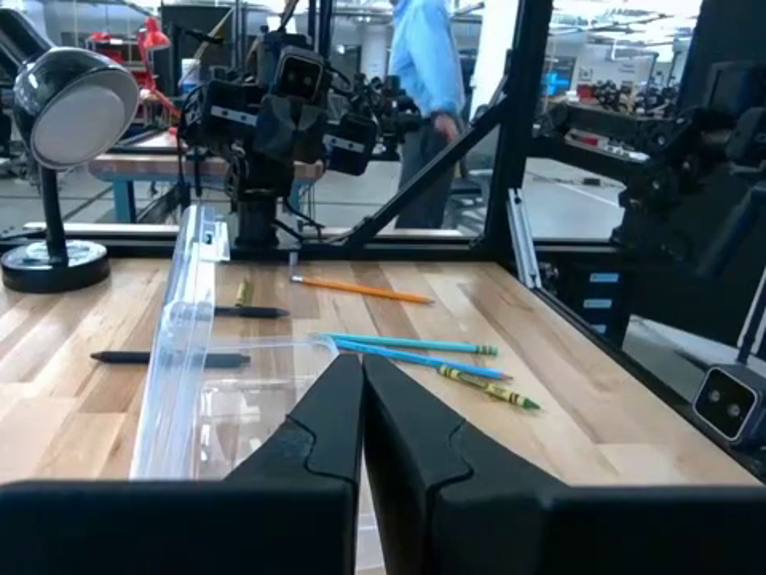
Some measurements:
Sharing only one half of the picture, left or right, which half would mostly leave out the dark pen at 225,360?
Right.
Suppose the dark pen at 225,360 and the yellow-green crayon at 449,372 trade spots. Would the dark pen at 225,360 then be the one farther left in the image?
No.
